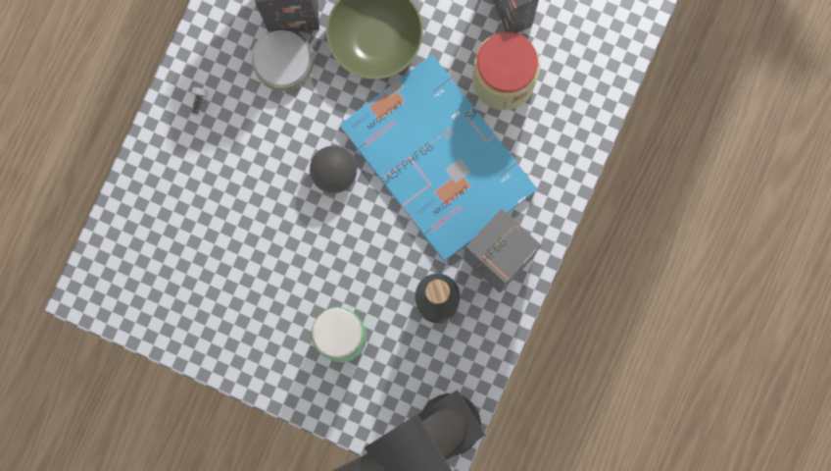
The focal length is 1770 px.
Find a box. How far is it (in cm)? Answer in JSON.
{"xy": [501, 250], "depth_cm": 228.9}
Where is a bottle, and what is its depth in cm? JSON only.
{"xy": [437, 297], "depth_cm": 224.9}
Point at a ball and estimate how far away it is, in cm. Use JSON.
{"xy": [333, 169], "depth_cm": 243.2}
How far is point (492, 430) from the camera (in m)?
3.182
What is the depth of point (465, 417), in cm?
233.5
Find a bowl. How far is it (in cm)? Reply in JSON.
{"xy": [374, 35], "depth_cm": 251.2}
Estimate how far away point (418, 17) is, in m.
2.464
